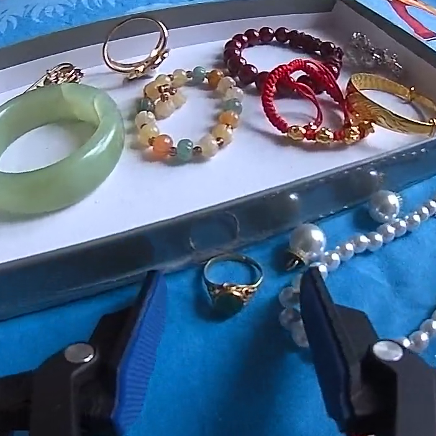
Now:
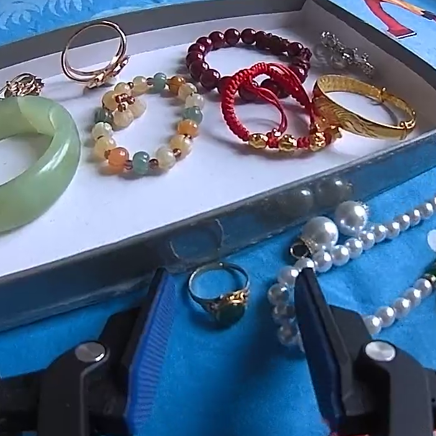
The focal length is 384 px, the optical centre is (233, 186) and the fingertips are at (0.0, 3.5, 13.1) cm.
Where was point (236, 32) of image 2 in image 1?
[271, 30]
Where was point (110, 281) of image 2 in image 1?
[158, 259]
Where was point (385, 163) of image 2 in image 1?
[415, 156]
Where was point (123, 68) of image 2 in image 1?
[163, 60]
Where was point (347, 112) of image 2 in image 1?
[380, 108]
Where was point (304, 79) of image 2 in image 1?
[337, 77]
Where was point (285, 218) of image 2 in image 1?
[322, 204]
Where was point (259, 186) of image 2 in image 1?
[297, 174]
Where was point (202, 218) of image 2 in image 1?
[242, 202]
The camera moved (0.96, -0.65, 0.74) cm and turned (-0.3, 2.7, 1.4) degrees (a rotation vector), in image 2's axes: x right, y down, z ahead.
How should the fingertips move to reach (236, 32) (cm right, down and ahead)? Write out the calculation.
Match in image 1: (271, 30)
Lens distortion: too large to triangulate
Depth by eye ≈ 24.8 cm
Right of the camera ≈ 0.2 cm
Down from the camera ≈ -10.6 cm
From the fingertips = (right, down, depth) - fingertips = (0.2, -10.6, 24.8) - (0.0, 3.5, 13.1) = (0.2, -14.1, 11.7) cm
Would the fingertips close on that exact spot? no
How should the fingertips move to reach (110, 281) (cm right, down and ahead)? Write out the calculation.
Match in image 1: (158, 259)
Lens distortion: too large to triangulate
Depth by eye ≈ 11.5 cm
Right of the camera ≈ -3.9 cm
Down from the camera ≈ 3.0 cm
From the fingertips = (right, down, depth) - fingertips = (-3.9, 3.0, 11.5) - (0.0, 3.5, 13.1) = (-3.9, -0.5, -1.6) cm
Would the fingertips close on that exact spot? maybe
